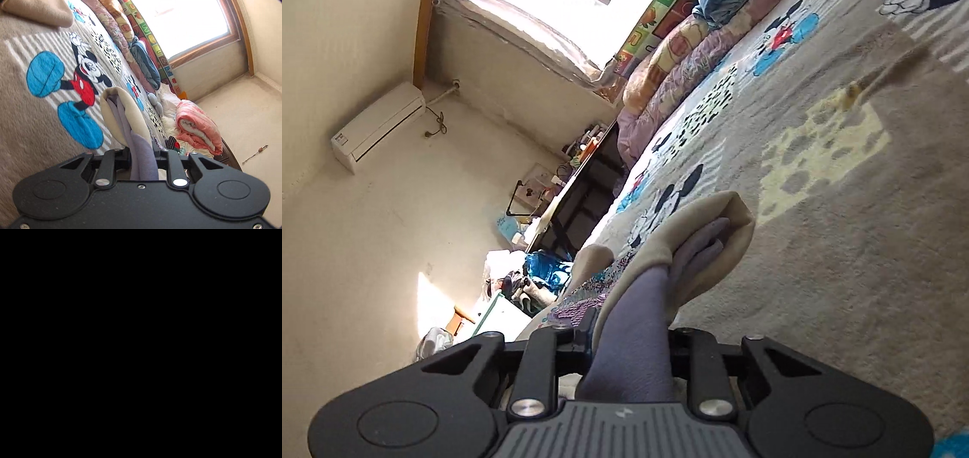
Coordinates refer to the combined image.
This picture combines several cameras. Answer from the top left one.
Operator: What's the camera depth reading for the Mickey Mouse blanket located at (53,88)?
Robot: 19 cm
Operator: Find the distance between the Mickey Mouse blanket located at (53,88) and pixel (217,20).
Robot: 233 cm
Operator: please estimate depth for pixel (138,73)
Robot: 123 cm
Operator: Give me the depth of pixel (203,108).
Robot: 193 cm
Operator: Find the depth of pixel (147,58).
Robot: 125 cm
Operator: Between pixel (35,141) and pixel (246,120), which is at greater depth?
Robot: pixel (246,120)
Operator: What's the depth of pixel (225,158) in this frame?
Robot: 115 cm
